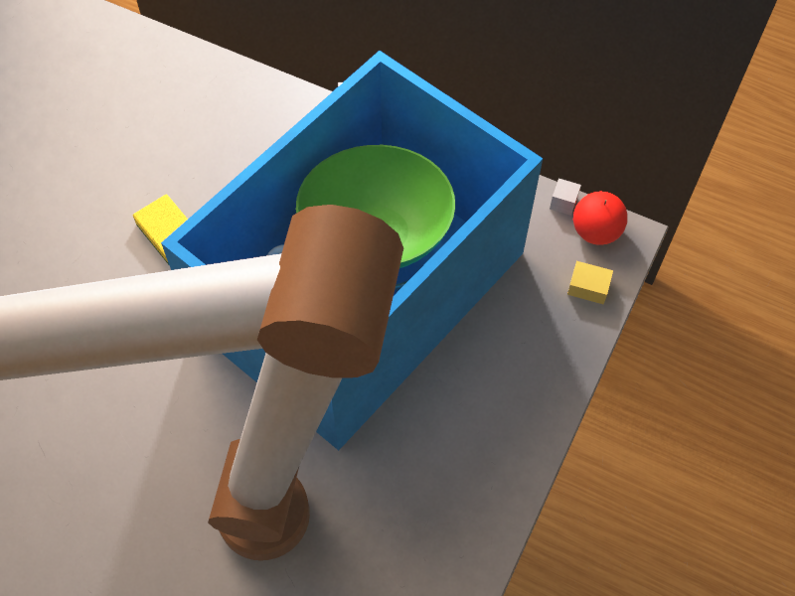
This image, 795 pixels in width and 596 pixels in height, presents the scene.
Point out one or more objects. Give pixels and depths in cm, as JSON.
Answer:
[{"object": "bowl", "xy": [387, 193], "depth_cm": 136.6}]

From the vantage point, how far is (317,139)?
1.320 metres

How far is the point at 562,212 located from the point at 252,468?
658 mm

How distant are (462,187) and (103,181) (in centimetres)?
51.9

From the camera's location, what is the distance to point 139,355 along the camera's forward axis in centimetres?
76.1

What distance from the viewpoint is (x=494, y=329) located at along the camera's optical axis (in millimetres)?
1393

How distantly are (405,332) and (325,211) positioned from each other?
531 millimetres

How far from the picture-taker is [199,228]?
4.008 feet

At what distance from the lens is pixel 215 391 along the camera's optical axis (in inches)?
53.12

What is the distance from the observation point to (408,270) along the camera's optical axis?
143.3 cm

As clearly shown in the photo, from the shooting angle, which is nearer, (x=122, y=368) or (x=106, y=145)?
(x=122, y=368)

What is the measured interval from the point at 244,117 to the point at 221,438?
50.8cm

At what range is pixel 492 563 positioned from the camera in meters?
1.244

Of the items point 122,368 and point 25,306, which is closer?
point 25,306

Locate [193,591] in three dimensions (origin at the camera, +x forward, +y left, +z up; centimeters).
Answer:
(122.7, 23.9, -34.4)

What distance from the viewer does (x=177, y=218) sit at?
4.738 feet

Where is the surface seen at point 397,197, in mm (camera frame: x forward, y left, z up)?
(1363, -1, 131)

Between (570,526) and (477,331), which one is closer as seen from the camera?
(477,331)
